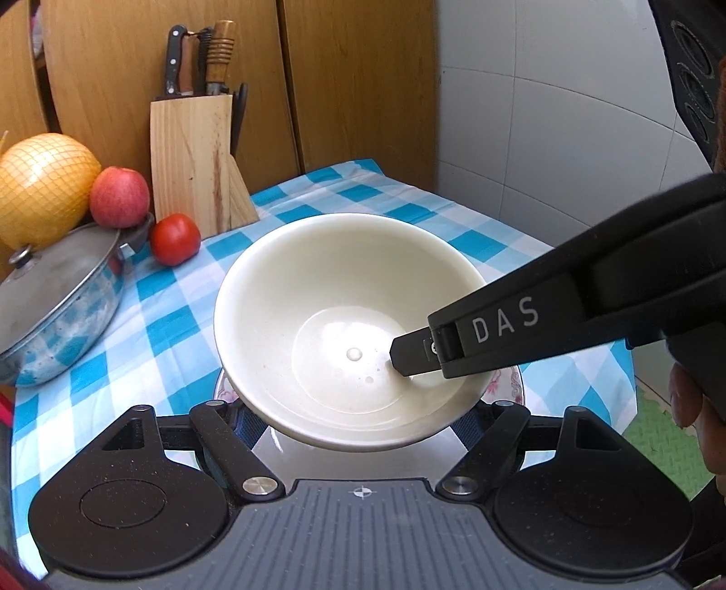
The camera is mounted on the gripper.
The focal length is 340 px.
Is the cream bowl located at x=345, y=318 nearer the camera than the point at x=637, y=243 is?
no
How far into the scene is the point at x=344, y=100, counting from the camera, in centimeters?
54.1 cm
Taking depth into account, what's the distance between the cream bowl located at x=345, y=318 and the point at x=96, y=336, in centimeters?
30.3 cm
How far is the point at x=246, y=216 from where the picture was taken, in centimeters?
45.6 cm
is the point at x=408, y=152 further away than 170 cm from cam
no
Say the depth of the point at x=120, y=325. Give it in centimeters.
31.3 cm
